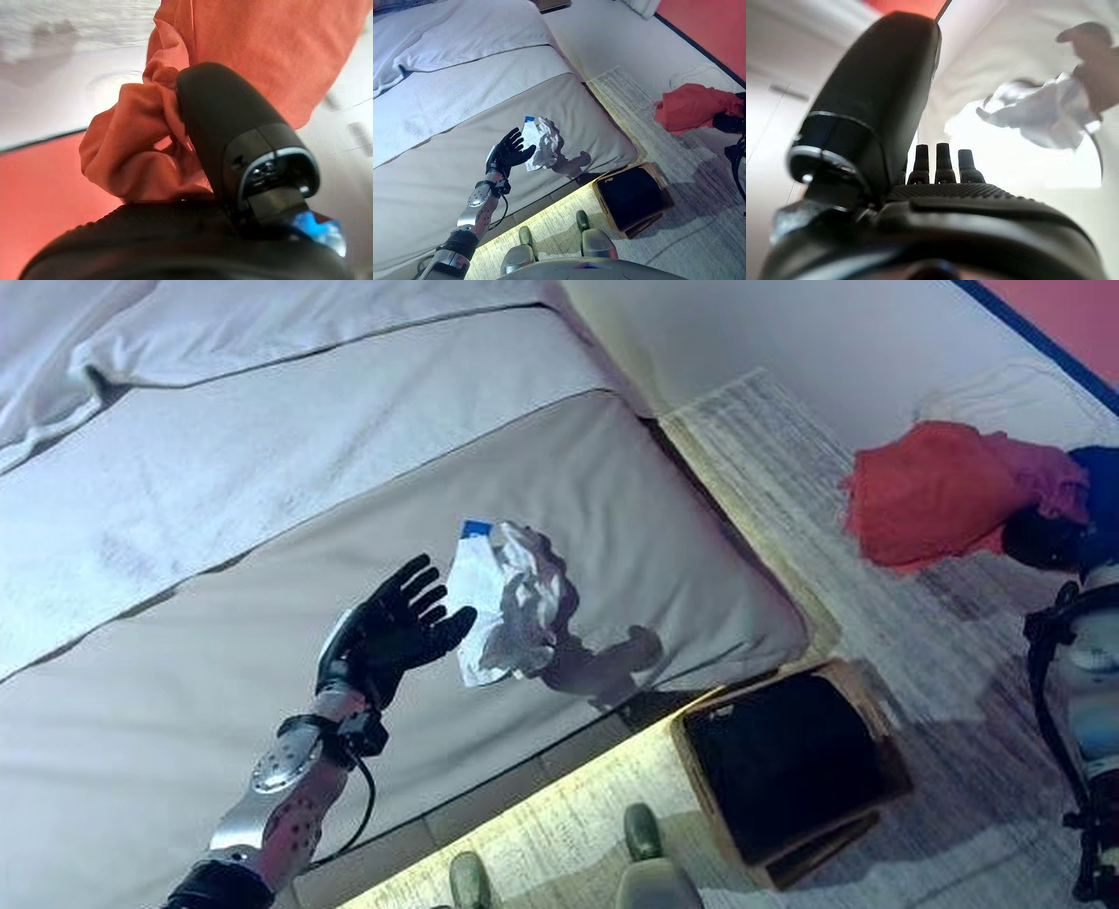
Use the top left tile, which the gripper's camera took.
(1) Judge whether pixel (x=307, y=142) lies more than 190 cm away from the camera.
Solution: No
